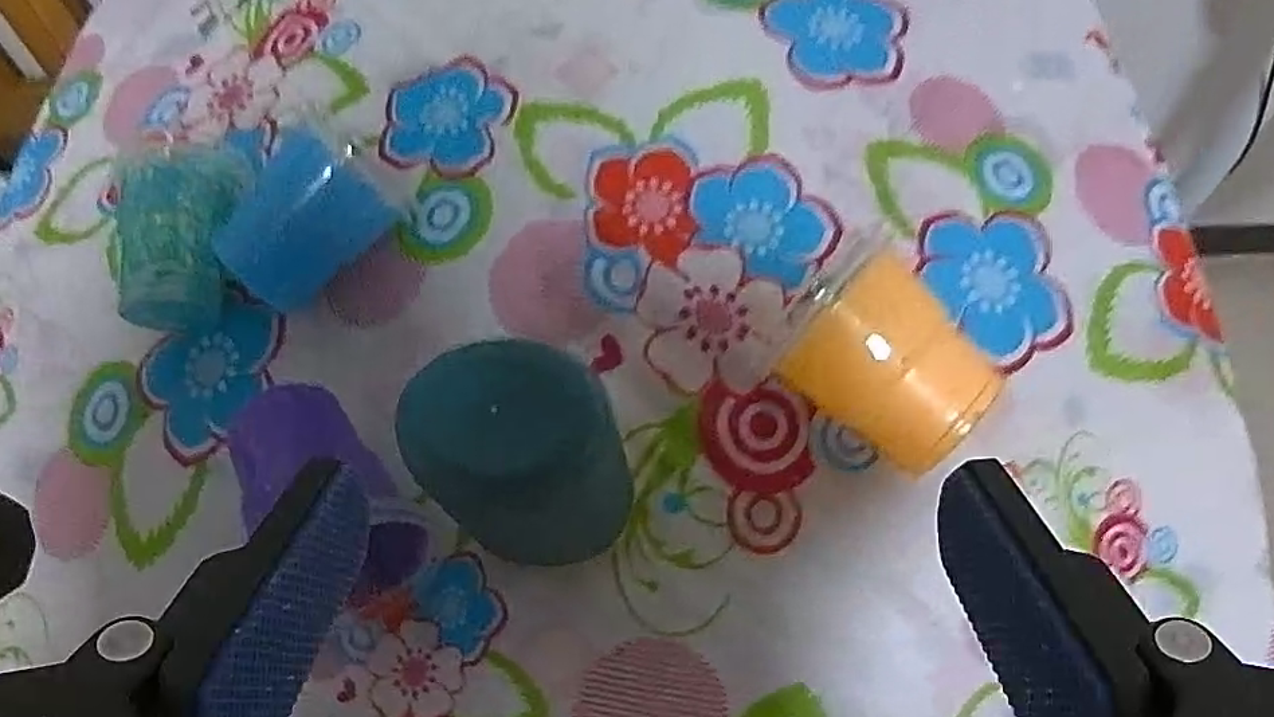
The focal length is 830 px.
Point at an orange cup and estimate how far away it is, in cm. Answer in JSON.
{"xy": [870, 349], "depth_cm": 28.5}
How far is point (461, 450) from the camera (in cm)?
22.6
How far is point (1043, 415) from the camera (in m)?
0.327
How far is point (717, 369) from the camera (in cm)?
34.7
